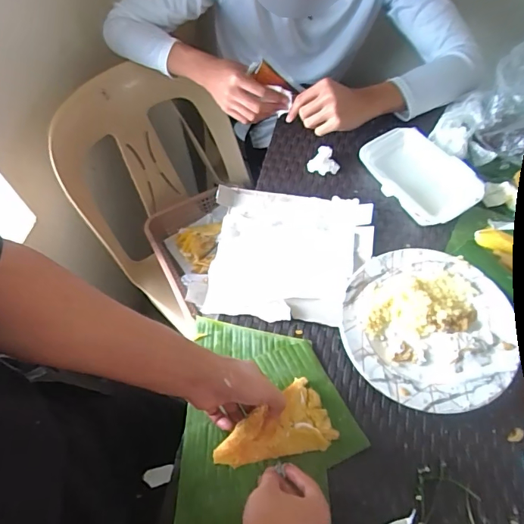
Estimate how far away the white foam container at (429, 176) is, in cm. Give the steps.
Edges: (377, 137), (463, 213)
Actual size: about 18.1 cm
Size in the image = sqrt((463 - 377)^2 + (213 - 137)^2) = 115 px
Focal length: about 430 px
Distance from the camera = focal length * actual size / size in the image = 430 * 18.1 / 115 = 67.7 cm
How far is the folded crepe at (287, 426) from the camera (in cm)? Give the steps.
Edges: (215, 464), (314, 389)
Actual size: about 14.1 cm
Size in the image = sqrt((314 - 215)^2 + (464 - 389)^2) = 124 px
Distance from the camera = focal length * actual size / size in the image = 430 * 14.1 / 124 = 48.9 cm
